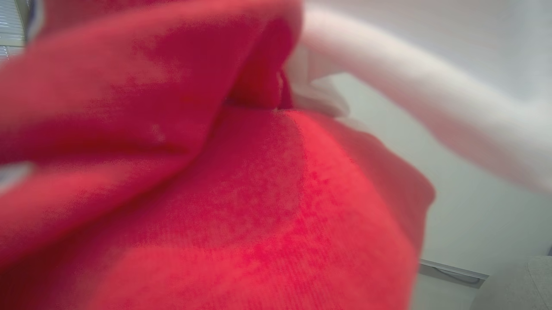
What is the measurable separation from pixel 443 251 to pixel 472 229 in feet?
0.35

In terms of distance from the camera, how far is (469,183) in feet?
1.79

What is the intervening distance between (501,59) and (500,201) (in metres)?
0.35

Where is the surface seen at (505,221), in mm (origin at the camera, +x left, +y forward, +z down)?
(-600, 524, 175)

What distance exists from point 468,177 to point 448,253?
0.24 meters

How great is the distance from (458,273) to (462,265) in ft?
0.11

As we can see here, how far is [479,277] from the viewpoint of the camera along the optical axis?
1.921 feet

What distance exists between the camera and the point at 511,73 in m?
0.43

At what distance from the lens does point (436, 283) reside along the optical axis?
0.67 metres

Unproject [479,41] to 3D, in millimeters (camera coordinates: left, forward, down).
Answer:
(-454, 448, -249)

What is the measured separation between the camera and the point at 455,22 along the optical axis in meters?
0.46

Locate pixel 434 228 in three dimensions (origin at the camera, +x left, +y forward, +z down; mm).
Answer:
(-473, 616, 220)

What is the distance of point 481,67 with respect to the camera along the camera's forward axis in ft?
1.51

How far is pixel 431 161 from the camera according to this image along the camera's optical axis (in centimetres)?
57.7

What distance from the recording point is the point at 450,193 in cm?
57.3

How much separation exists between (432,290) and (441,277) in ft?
0.17

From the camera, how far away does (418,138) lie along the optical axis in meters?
0.58
